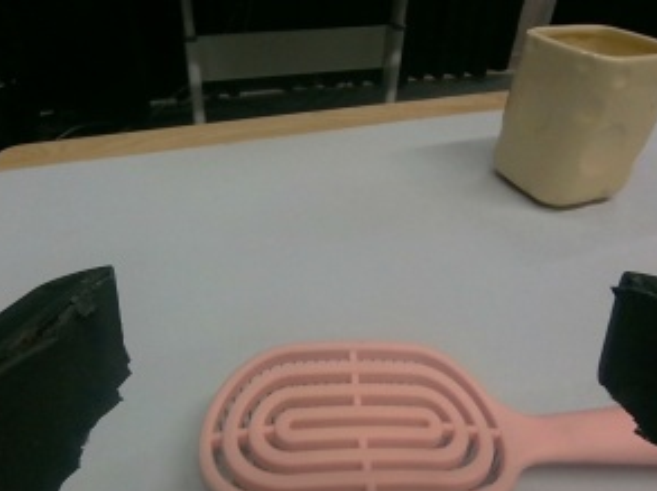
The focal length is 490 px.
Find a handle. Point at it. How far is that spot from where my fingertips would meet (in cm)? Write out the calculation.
Where the fingertips would meet: at (357, 301), depth ≈ 11.4 cm
Handle: at (581, 438), depth ≈ 18.4 cm
Forward = object depth - fingertip depth = 18.4 - 11.4 = 7.0 cm
Right of the fingertips ≈ 9.2 cm
Down from the fingertips ≈ 5.7 cm
Total distance = √(forward² + right² + down²) = √(7.0² + 9.2² + 5.7²) = 12.9 cm
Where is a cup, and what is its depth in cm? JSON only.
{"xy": [597, 72], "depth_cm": 30.4}
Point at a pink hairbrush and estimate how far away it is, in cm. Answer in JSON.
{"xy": [359, 442], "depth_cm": 17.4}
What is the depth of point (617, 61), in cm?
29.8
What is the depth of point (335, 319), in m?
0.268
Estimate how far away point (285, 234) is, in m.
0.330
